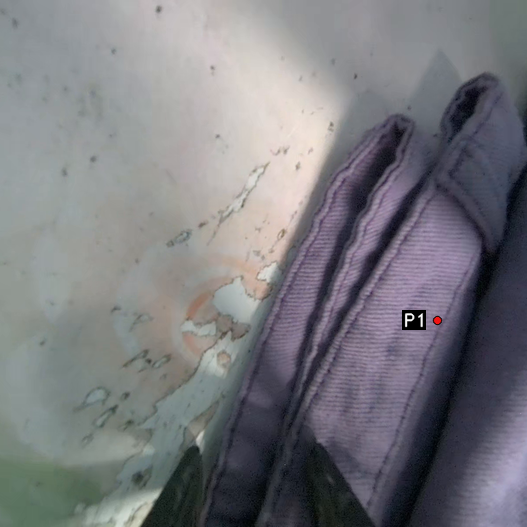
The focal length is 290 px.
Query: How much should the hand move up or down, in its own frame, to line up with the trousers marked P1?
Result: 1.2 inches up
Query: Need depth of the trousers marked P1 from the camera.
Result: approximately 3.9 inches
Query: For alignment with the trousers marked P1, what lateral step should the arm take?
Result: 2.4 inches to the right
